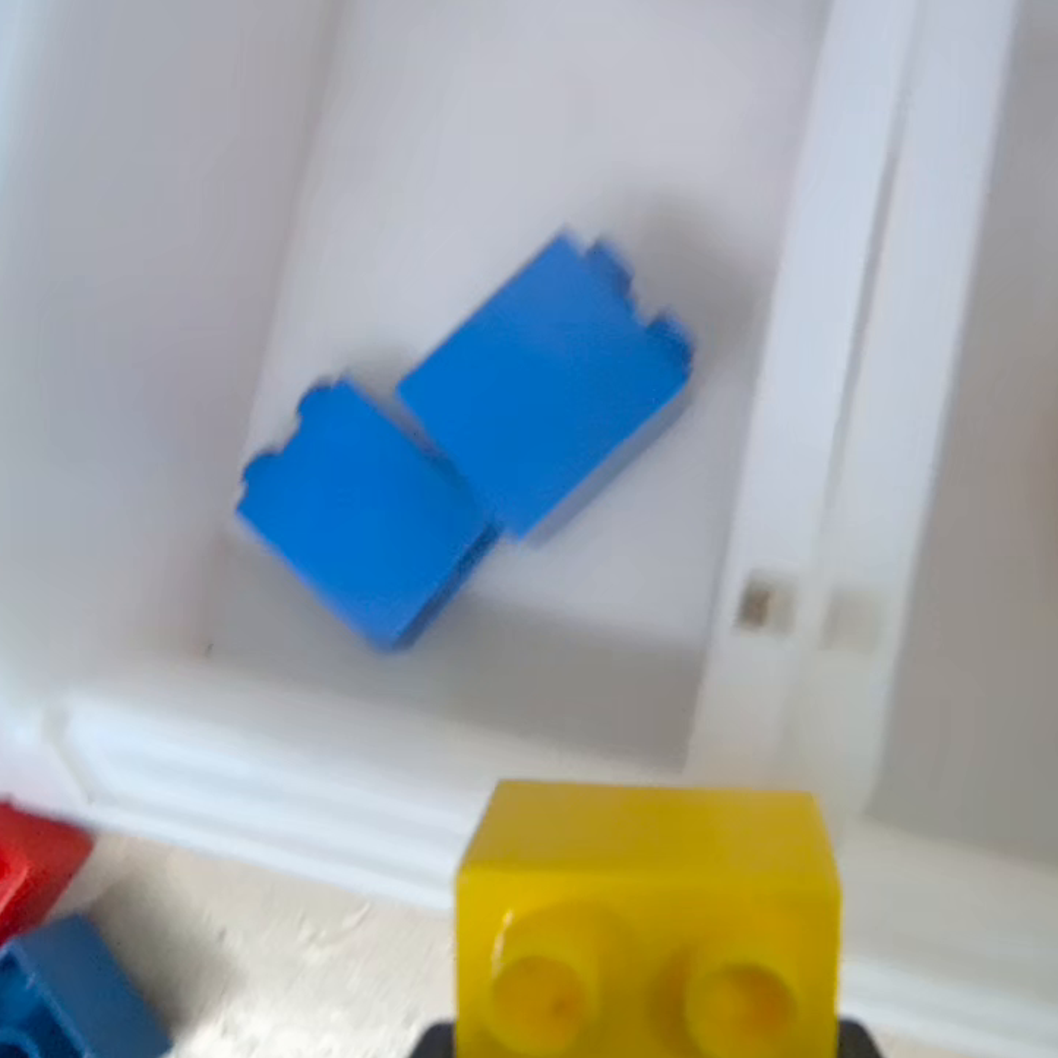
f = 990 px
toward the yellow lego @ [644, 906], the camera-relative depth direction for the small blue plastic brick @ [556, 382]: closer
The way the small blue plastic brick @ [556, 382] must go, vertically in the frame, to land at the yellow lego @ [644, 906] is down.
